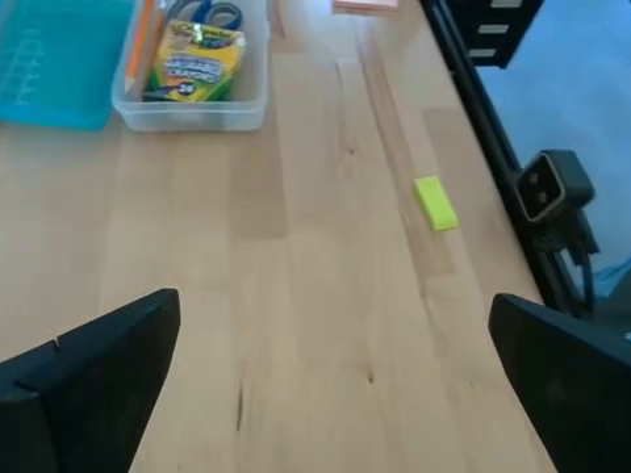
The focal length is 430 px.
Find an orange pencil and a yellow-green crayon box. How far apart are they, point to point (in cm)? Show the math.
Orange pencil: at (142, 32), depth ≈ 39.8 cm
Yellow-green crayon box: at (201, 47), depth ≈ 38.8 cm
Gap across the image ≈ 6.2 cm
Depth gap = 39.8 - 38.8 = 1.0 cm
Distance = sqrt(gap across the image^2 + depth gap^2) = sqrt(6.2^2 + 1.0^2) = 6.3 cm
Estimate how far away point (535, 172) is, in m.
0.334
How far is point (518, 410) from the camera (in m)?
0.281
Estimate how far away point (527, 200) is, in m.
0.342
